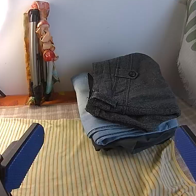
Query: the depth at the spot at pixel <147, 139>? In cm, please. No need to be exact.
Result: About 32 cm.
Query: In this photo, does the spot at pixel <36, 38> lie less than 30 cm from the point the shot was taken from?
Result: Nope
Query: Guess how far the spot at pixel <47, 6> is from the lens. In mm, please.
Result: Maybe 387 mm.
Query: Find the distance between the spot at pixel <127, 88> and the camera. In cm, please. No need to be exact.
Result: Its depth is about 40 cm.
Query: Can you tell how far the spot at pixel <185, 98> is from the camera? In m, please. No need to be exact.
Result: Approximately 0.55 m.
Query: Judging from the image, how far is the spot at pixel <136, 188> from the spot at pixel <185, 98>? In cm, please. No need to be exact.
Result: The distance is about 42 cm.
